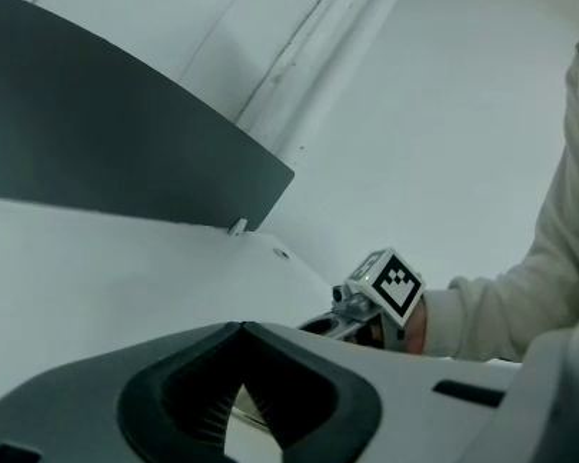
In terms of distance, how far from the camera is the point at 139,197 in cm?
32.7

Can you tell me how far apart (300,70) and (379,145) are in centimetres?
48.2

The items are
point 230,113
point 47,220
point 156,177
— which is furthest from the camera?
point 230,113

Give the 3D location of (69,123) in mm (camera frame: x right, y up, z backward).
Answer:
(-275, 141, -167)

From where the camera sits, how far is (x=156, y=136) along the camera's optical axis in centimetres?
28.4

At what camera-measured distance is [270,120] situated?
20.65 inches

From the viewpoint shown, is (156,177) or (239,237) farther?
(239,237)

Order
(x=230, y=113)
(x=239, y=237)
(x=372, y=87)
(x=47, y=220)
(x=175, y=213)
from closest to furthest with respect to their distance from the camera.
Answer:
(x=47, y=220) → (x=175, y=213) → (x=230, y=113) → (x=239, y=237) → (x=372, y=87)

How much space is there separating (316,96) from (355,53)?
25.8 centimetres

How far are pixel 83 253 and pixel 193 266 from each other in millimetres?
197

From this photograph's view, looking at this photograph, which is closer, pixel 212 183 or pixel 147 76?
pixel 147 76

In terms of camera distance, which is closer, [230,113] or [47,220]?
[47,220]

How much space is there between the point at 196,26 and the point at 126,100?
0.266 meters

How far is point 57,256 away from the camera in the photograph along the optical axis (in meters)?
0.177

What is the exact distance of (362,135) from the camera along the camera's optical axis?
2.787ft

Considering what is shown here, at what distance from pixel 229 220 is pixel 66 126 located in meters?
0.462

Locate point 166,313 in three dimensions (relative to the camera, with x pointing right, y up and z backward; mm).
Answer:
(-164, -117, -256)

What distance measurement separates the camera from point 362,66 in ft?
2.614

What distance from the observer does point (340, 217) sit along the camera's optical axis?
89.1 centimetres

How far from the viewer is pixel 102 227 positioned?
270 mm

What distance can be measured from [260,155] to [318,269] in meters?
0.547

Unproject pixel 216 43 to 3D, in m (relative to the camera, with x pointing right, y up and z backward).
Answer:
(-0.142, 0.424, -0.366)

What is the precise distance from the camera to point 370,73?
2.708ft
